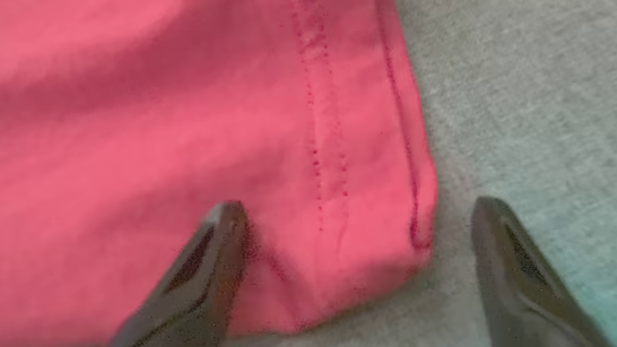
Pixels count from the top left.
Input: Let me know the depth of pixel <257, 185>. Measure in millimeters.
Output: 107 millimetres
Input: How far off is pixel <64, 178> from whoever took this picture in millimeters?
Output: 117 millimetres
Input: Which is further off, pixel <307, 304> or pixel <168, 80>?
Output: pixel <168, 80>
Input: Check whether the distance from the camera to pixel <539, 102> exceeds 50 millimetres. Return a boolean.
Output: true
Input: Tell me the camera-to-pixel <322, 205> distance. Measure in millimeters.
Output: 102 millimetres
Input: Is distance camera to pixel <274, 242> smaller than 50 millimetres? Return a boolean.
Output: false
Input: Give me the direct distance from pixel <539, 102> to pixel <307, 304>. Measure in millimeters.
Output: 62 millimetres
